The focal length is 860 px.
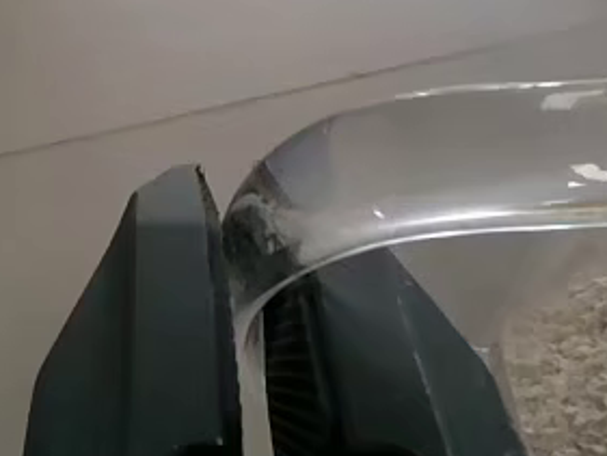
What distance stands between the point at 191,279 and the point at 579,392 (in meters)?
0.080

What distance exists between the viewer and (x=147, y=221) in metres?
0.076

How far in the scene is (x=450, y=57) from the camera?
0.662 feet

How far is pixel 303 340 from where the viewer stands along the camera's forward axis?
71 mm

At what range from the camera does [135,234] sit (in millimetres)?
75

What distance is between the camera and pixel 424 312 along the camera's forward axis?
75mm

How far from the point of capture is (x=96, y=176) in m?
0.183

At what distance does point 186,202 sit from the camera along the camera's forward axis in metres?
0.079

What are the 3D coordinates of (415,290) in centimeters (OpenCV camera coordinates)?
(0.9, 0.5, 7.8)

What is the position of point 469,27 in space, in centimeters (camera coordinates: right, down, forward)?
(3.9, -4.8, 20.9)

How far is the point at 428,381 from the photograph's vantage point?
69 mm

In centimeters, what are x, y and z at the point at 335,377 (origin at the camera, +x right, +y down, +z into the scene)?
(0.2, 1.1, 6.7)

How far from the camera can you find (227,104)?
0.195 m
